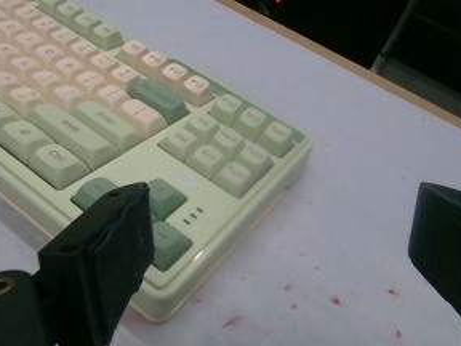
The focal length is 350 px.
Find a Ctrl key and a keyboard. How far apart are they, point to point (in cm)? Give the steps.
Ctrl key: pixel (55, 164), depth ~ 16.2 cm
Keyboard: pixel (69, 112), depth ~ 19.5 cm
Offset across the image ~ 3.3 cm
Depth offset = 19.5 - 16.2 = 3.3 cm
Total distance = sqrt(offset across the image**2 + depth offset**2) = sqrt(3.3**2 + 3.3**2) = 4.7 cm
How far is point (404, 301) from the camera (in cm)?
20.2
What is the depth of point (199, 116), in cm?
21.2
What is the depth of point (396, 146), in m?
0.331
